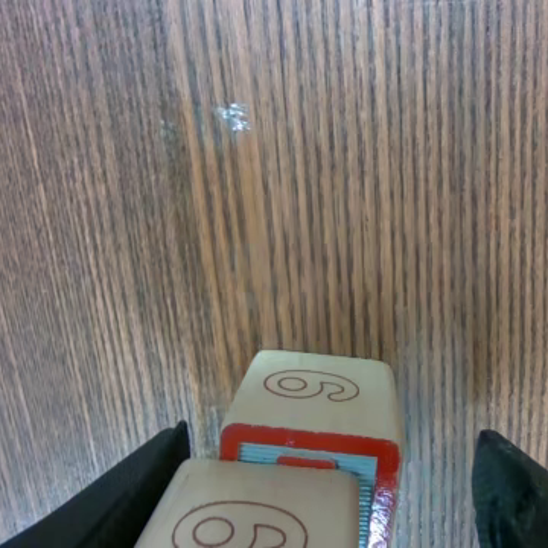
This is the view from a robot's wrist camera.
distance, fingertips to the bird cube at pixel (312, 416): 17 millimetres
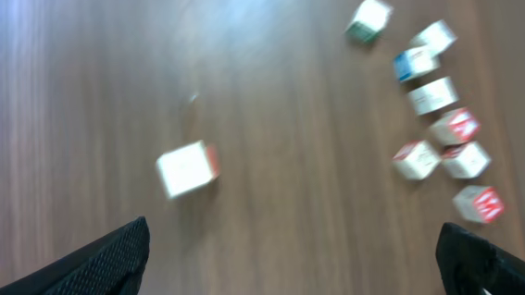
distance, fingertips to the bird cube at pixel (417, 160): 262 millimetres
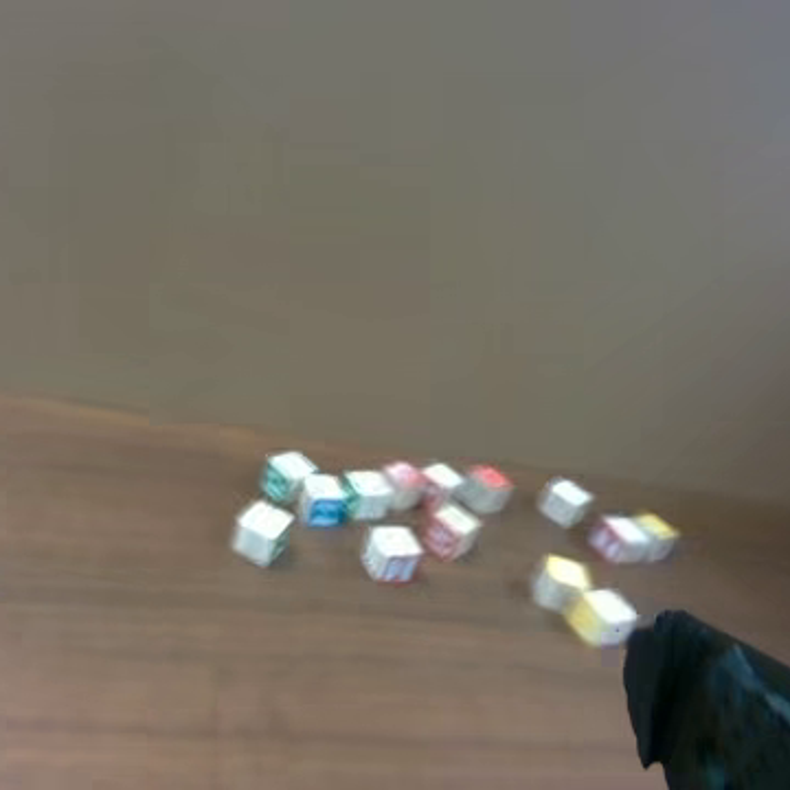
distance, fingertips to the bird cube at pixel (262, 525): 432 millimetres
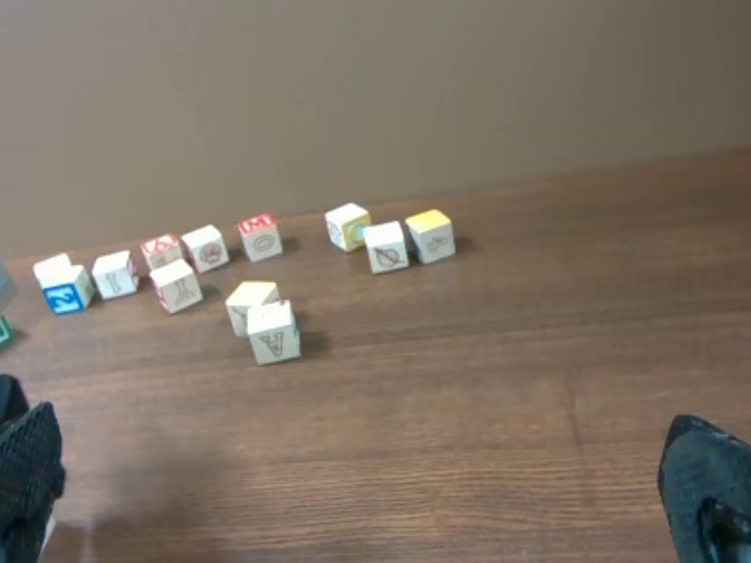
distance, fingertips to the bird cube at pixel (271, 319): 338 millimetres
